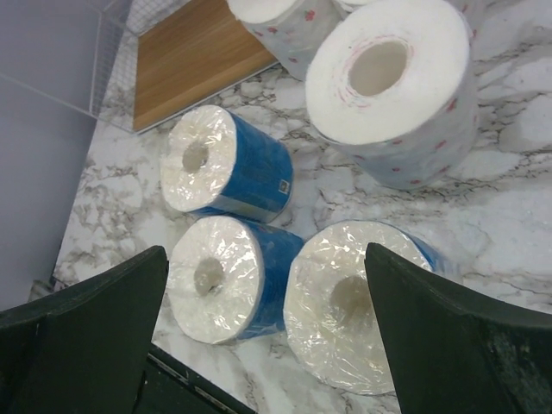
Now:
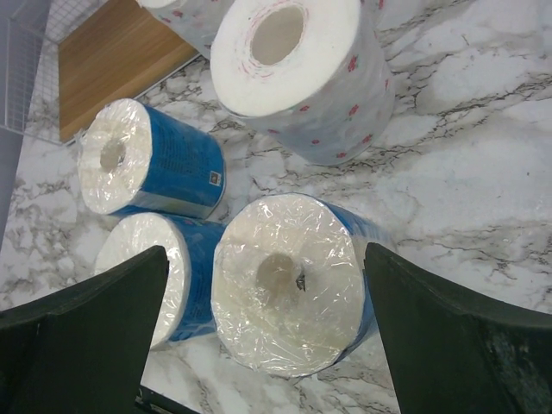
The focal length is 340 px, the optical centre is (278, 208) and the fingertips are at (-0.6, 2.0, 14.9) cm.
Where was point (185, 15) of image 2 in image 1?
[278, 31]
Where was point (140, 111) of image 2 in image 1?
[226, 119]
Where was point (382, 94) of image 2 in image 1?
[469, 130]
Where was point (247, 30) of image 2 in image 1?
[346, 59]
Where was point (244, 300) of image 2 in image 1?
[318, 315]
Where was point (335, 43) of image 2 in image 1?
[438, 85]
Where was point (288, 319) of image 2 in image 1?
[361, 340]
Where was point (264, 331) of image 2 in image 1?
[335, 347]
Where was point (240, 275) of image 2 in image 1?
[316, 291]
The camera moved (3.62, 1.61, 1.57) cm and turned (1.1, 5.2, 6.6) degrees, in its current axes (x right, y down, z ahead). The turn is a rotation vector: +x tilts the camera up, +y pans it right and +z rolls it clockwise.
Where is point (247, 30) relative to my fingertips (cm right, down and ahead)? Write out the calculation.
Match in image 1: (346, 59)
Lens distortion: small
Without the rotation = (346, 59) rotated by (-1.1, -5.2, -6.6) degrees = (297, 63)
Shift in x = 297 - 247 = 50 px
Pixels from centre = 297 - 278 = 19 px
Depth = (focal length * move right - pixels from centre * move ahead) / shift = (340 * 3.62 - 19 * 1.57) / 50 = (1230.8 - 29.83) / 50 = 1200.97 / 50 = 24.0 cm
Right of the camera = (x - centre x) * depth / focal length = (247 - 278) * 24.0 / 340 = -2.2 cm
Down from the camera = (y - centre y) * depth / focal length = (30 - 208) * 24.0 / 340 = -12.6 cm
From the fingertips = (right, down, depth) - fingertips = (-2.2, -12.6, 24.0) - (-0.6, 2.0, 14.9) = (-1.6, -14.6, 9.1) cm
Would the fingertips close on that exact spot? no
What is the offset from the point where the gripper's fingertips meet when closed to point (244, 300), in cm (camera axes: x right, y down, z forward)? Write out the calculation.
Match in image 1: (318, 315)
Lens distortion: small
Without the rotation = (318, 315) rotated by (-1.1, -5.2, -6.6) degrees = (300, 318)
Shift in x = 300 - 244 = 56 px
Pixels from centre = 300 - 278 = 22 px
Depth = (focal length * move right - pixels from centre * move ahead) / shift = (340 * 3.62 - 22 * 1.57) / 56 = (1230.8 - 34.54) / 56 = 1196.26 / 56 = 21.4 cm
Right of the camera = (x - centre x) * depth / focal length = (244 - 278) * 21.4 / 340 = -2.1 cm
Down from the camera = (y - centre y) * depth / focal length = (300 - 208) * 21.4 / 340 = 5.8 cm
From the fingertips = (right, down, depth) - fingertips = (-2.1, 5.8, 21.4) - (-0.6, 2.0, 14.9) = (-1.5, 3.8, 6.5) cm
Would the fingertips close on that exact spot? no
